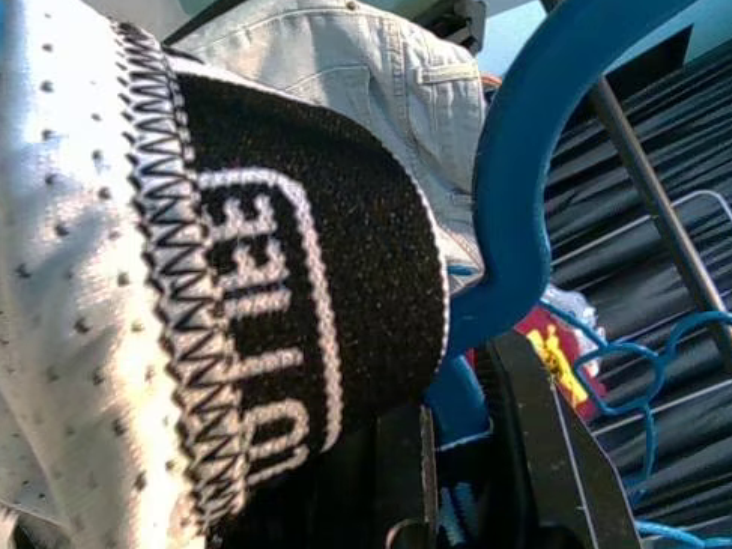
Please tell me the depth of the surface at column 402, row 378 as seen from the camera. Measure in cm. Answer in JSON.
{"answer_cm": 7.3}

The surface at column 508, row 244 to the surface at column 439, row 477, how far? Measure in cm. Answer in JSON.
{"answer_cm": 2.9}

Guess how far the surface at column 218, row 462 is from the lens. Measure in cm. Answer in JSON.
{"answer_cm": 6.5}

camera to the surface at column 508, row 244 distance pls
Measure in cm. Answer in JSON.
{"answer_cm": 6.4}

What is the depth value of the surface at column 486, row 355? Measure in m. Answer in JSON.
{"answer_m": 0.074}

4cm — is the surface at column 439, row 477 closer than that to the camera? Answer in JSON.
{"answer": false}

